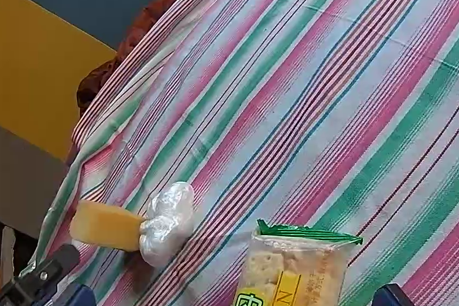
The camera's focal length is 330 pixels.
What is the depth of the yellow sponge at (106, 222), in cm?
27.5
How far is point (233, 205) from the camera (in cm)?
24.1
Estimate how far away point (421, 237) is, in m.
0.14
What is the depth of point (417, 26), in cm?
17.6
